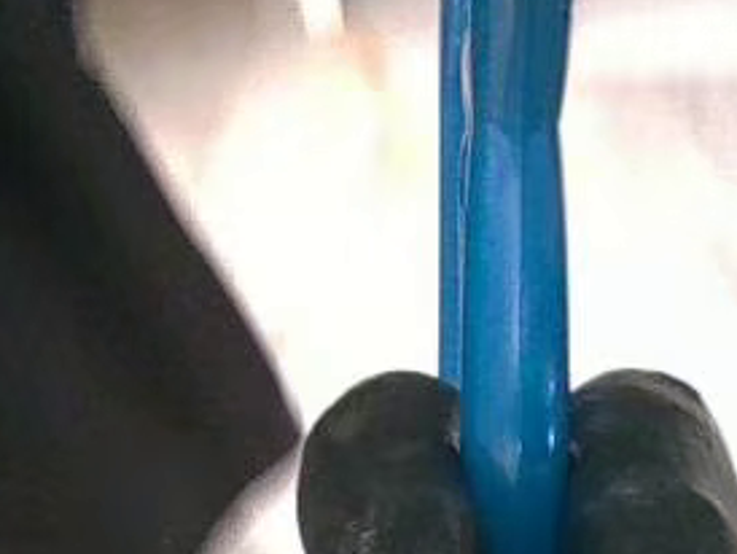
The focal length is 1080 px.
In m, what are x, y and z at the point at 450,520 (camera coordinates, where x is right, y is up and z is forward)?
(0.006, -0.017, 0.075)

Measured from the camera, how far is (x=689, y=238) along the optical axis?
835mm

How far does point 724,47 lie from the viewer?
918mm

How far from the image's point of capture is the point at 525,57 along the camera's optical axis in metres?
0.094

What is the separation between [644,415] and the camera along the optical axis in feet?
0.277

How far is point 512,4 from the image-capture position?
0.093 meters

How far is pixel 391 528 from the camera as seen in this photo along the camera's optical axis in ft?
0.238

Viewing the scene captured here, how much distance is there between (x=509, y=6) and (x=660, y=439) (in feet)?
0.126

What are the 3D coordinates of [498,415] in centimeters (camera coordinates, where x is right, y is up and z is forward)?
(1.1, -1.1, 8.6)

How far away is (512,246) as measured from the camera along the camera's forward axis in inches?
3.65

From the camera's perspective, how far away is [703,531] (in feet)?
0.224

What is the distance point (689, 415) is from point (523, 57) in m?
0.034

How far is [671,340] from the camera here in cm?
79.4

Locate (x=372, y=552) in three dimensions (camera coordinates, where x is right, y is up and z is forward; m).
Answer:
(0.000, -0.018, 0.069)
